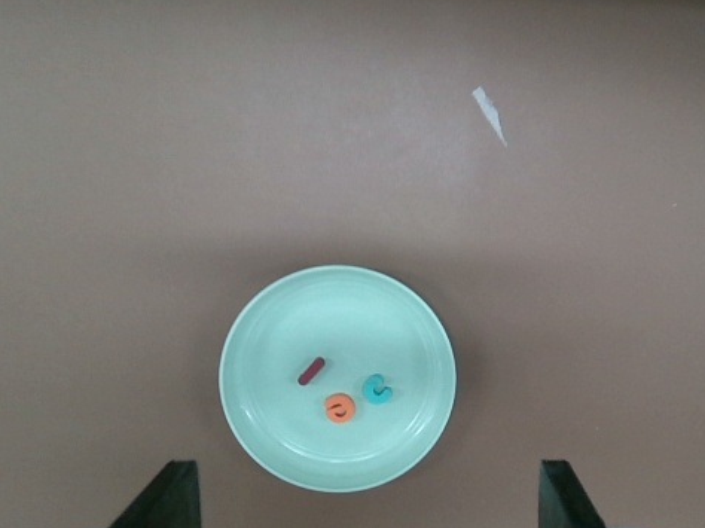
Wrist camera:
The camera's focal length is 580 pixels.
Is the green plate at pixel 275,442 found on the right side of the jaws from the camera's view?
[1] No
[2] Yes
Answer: [1] No
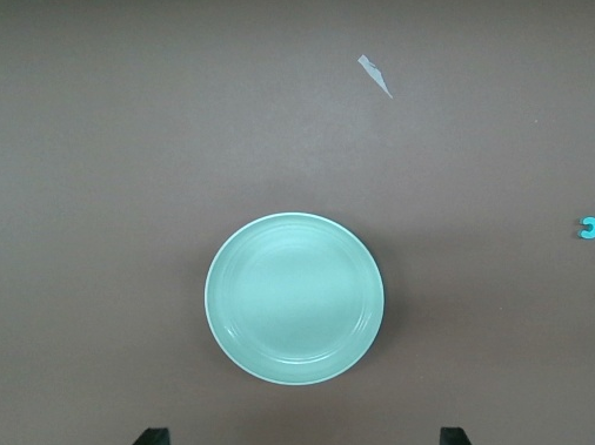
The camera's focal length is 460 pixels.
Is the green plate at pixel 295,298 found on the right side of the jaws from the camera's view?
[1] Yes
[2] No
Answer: [2] No
